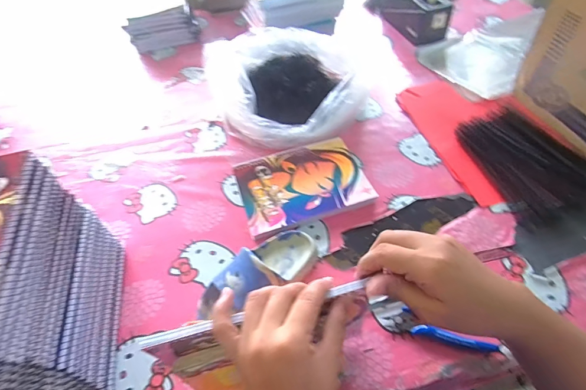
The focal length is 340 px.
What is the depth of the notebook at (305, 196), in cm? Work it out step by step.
Opposite edges: (242, 205), (361, 165)
True size ≈ 20.5 cm
Size in pixels = √((361 - 242)² + (205 - 165)²) = 126 px
Depth = focal length · true size / size in pixels = 340 · 20.5 / 126 = 55.3 cm
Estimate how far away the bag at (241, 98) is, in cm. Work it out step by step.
Opposite edges: (208, 88), (367, 89)
True size ≈ 29.8 cm
Size in pixels = √((367 - 208)² + (89 - 88)²) = 159 px
Depth = focal length · true size / size in pixels = 340 · 29.8 / 159 = 63.7 cm
